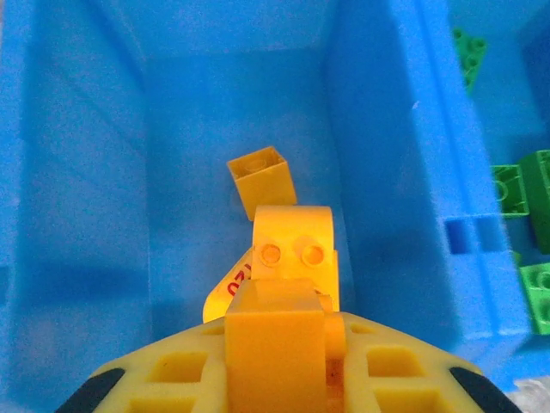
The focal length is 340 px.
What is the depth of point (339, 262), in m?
0.21
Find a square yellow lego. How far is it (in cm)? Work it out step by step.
Pixel: (260, 174)
Endpoints: (238, 191), (289, 172)
Size in pixels = sqrt((289 - 238)^2 + (191 - 172)^2) = 54 px
Real size ≈ 3.2 cm
Distance from the camera = focal length * real size / size in pixels = 340 * 3.2 / 54 = 20.1 cm
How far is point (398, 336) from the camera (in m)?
0.07
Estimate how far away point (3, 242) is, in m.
0.10
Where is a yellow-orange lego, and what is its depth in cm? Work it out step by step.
Pixel: (293, 237)
Endpoints: (252, 257), (337, 258)
Size in pixels = sqrt((337 - 252)^2 + (258 - 257)^2) = 85 px
Real size ≈ 3.3 cm
Distance from the camera = focal length * real size / size in pixels = 340 * 3.3 / 85 = 13.2 cm
